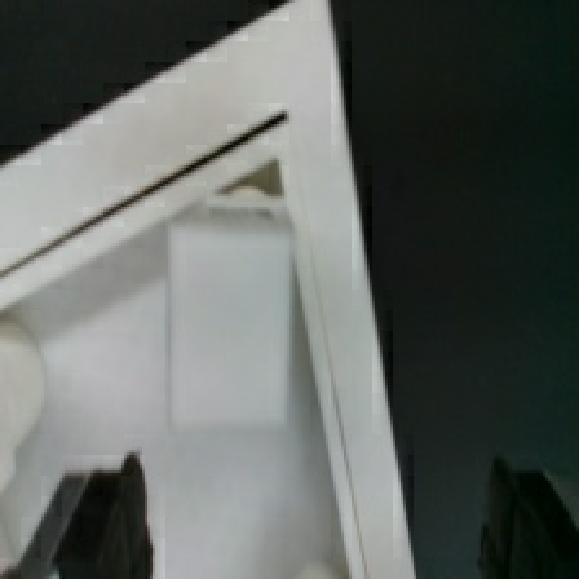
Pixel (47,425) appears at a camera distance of 19.4 cm.
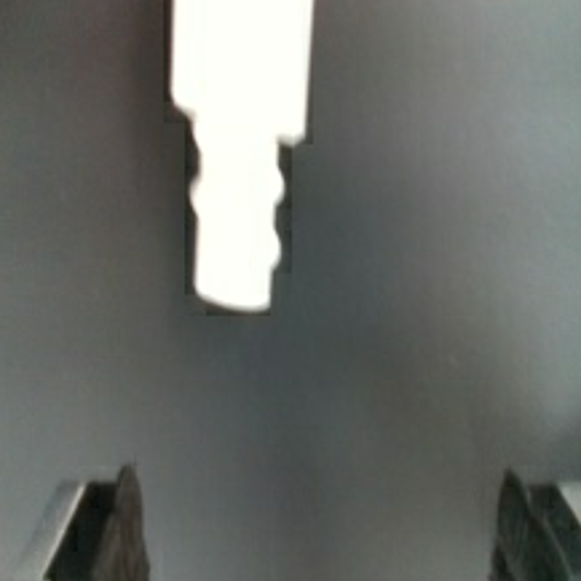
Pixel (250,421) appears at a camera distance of 13.6 cm.
